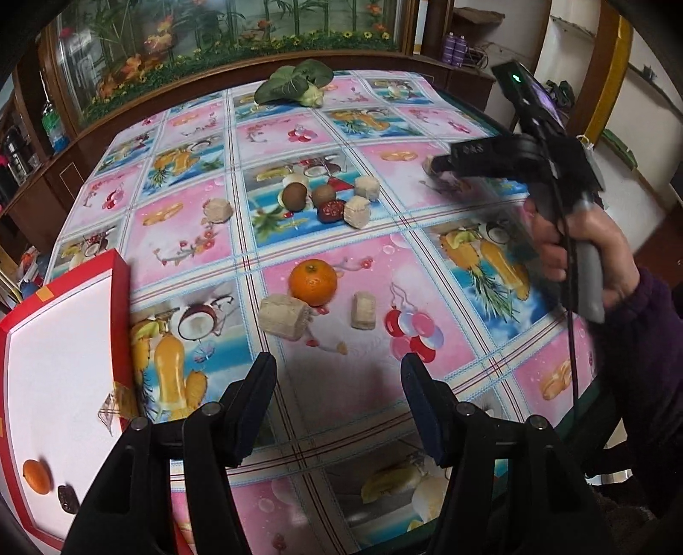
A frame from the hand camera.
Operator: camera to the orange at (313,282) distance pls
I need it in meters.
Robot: about 0.167 m
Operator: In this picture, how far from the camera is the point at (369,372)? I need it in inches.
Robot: about 6.4 in
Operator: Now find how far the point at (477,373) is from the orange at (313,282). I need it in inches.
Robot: about 5.1 in
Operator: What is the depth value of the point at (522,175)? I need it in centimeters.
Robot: about 14.4 cm
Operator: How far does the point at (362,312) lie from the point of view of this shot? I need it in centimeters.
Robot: about 16.3 cm
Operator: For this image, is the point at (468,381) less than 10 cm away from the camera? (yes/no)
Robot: no
